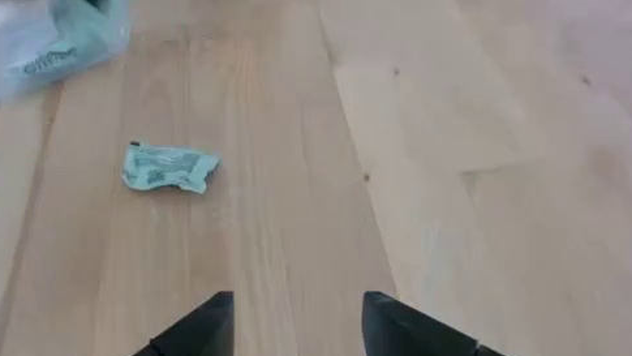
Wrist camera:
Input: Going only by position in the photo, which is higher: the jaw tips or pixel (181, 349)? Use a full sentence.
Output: In the photo, the jaw tips appear higher than pixel (181, 349).
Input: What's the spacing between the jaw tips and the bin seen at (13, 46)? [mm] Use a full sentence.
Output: Distance from the claw tips to the bin seen at (13, 46) is estimated at 314 mm.
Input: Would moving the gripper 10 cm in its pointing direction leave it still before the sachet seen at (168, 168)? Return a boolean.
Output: true
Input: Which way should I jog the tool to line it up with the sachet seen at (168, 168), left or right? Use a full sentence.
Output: To reach the sachet seen at (168, 168), the hand has to go left.
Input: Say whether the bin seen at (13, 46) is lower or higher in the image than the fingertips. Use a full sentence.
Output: The bin seen at (13, 46) is higher in the image.
